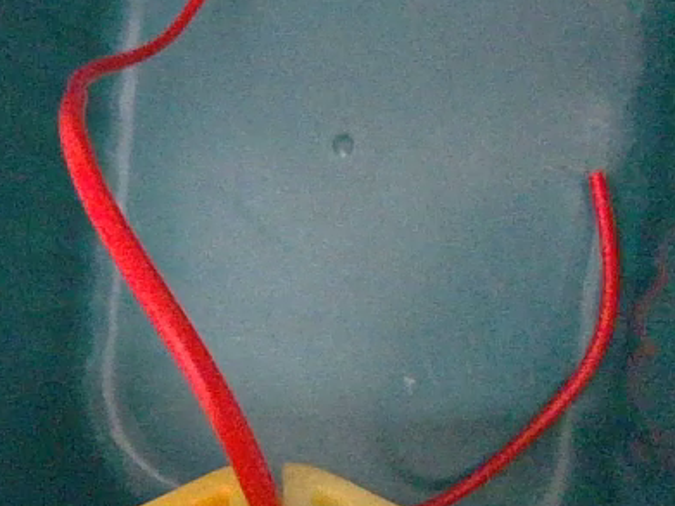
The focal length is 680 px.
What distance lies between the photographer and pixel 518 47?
168 mm

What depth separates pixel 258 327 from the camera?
0.185 m

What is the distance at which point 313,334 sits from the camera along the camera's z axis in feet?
0.597

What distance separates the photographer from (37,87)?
6.37 inches

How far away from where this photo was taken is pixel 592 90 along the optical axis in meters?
0.165

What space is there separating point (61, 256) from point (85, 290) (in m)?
0.014

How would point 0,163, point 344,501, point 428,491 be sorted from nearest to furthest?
1. point 344,501
2. point 0,163
3. point 428,491

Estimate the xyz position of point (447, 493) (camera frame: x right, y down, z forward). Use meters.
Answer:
(0.028, 0.061, 0.175)

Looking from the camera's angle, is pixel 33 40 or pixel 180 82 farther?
pixel 180 82

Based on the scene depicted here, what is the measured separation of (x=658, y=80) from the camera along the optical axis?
159 millimetres

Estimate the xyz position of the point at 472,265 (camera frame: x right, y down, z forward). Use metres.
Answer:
(0.033, 0.003, 0.172)

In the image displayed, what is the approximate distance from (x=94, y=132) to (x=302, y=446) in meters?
0.105

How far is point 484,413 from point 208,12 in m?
0.129

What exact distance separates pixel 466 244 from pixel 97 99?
4.24 inches

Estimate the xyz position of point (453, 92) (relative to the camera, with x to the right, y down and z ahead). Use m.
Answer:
(0.028, -0.040, 0.172)

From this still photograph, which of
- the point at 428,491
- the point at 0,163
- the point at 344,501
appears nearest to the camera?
the point at 344,501

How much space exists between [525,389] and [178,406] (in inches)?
3.70

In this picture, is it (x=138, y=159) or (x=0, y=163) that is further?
(x=138, y=159)

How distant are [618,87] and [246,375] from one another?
0.117 m

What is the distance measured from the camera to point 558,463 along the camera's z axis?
6.66 inches

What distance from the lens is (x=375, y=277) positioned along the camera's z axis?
178 millimetres

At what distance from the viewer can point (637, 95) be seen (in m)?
0.162

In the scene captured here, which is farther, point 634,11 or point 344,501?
point 634,11
